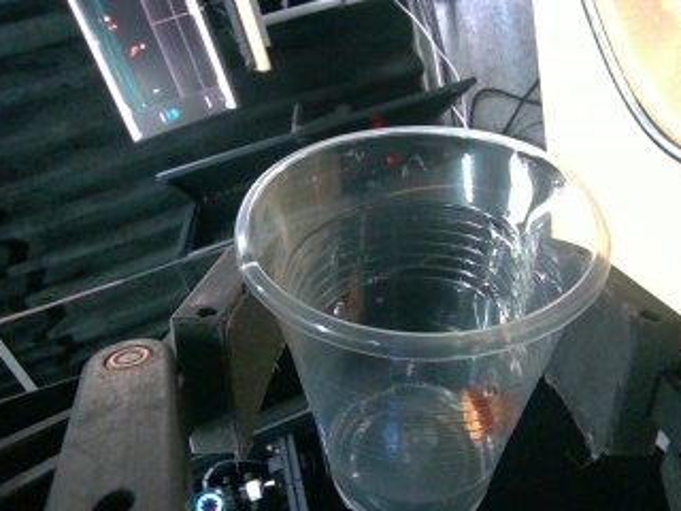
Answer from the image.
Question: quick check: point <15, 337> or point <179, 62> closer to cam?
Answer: Point <179, 62>

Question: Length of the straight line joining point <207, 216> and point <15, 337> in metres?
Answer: About 1.13 m

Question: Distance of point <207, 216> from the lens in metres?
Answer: About 1.76 m

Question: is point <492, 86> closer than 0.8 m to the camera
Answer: No

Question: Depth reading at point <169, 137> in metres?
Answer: About 1.92 m

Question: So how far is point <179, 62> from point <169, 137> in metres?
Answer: About 0.48 m

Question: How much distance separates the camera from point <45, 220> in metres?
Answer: About 1.96 m

